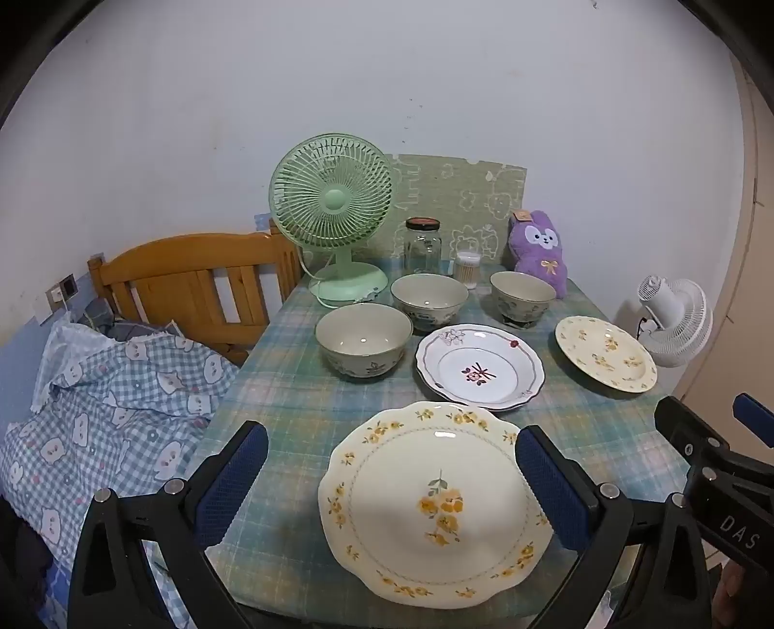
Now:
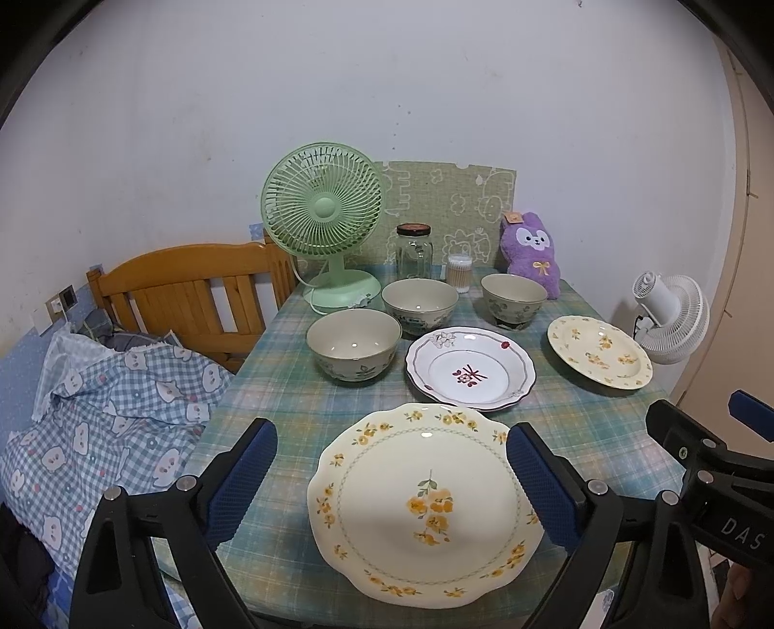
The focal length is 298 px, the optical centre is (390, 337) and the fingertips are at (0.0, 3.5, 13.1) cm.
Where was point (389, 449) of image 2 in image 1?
[399, 448]
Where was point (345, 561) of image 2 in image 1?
[357, 561]
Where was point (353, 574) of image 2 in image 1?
[365, 575]
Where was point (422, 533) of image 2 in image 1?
[433, 533]
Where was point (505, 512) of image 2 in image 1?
[514, 512]
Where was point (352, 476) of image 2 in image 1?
[362, 475]
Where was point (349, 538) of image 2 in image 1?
[361, 539]
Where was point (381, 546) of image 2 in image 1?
[391, 546]
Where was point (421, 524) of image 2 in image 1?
[431, 524]
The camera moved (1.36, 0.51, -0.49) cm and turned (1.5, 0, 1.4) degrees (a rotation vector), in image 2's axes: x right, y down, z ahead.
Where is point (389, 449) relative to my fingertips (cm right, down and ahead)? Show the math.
Same point in image 1: (399, 448)
Lens distortion: too large to triangulate
Depth by eye ~ 29.2 cm
Right of the camera ~ -0.1 cm
Down from the camera ~ 11.5 cm
From the fingertips = (right, down, depth) - fingertips = (-0.1, 11.5, 29.2) - (0.0, 3.5, 13.1) = (-0.1, 8.0, 16.1) cm
Between the fingers? no
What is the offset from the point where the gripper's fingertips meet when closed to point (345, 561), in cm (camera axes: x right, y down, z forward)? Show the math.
Same point in image 1: (357, 561)
Lens distortion: too large to triangulate
Depth by eye ~ 17.9 cm
Right of the camera ~ -3.5 cm
Down from the camera ~ 17.1 cm
From the fingertips = (right, down, depth) - fingertips = (-3.5, 17.1, 17.9) - (0.0, 3.5, 13.1) = (-3.5, 13.6, 4.8) cm
Between the fingers? no
